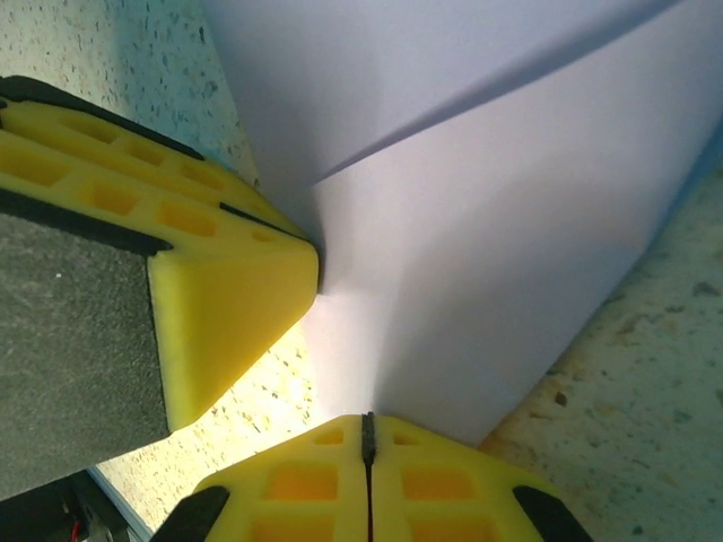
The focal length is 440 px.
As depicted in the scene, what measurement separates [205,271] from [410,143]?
0.129 ft

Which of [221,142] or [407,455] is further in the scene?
[221,142]

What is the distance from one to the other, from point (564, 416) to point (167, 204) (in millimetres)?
73

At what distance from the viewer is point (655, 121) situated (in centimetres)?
5.2

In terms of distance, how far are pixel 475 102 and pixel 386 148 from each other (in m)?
0.018

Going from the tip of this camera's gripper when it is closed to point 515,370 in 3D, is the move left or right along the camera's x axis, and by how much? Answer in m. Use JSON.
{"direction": "right", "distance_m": 0.024}

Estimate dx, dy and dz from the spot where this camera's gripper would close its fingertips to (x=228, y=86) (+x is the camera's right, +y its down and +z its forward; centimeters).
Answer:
(-3.3, -7.9, 1.0)

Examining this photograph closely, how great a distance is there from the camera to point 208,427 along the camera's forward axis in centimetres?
16.2

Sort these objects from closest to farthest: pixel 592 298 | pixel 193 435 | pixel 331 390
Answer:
1. pixel 592 298
2. pixel 331 390
3. pixel 193 435

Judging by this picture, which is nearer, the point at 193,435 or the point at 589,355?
the point at 589,355

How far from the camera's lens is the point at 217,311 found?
0.071 meters

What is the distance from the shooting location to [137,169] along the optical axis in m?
0.083

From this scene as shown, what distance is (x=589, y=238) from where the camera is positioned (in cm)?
6.0

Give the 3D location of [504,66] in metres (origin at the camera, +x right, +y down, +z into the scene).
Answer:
(0.020, -0.029, 0.062)

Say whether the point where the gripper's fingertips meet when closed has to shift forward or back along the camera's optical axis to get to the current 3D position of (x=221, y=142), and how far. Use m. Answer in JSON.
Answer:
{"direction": "forward", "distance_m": 0.018}

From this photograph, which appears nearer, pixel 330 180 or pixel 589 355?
pixel 589 355

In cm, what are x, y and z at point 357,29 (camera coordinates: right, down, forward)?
(-0.1, -4.2, 7.6)

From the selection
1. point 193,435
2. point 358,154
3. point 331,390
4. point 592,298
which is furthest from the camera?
point 193,435

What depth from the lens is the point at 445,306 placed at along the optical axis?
3.07 inches

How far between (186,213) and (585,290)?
0.213 ft

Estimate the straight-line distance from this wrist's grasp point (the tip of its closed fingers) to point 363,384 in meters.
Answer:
0.012

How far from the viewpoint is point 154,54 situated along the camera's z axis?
0.398ft

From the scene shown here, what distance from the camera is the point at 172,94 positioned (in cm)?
12.0

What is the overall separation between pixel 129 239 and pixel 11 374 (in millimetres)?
26

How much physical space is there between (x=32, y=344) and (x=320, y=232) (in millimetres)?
53

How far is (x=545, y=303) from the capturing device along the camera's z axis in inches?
2.61

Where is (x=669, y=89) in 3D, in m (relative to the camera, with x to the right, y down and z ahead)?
(0.035, -0.021, 0.050)
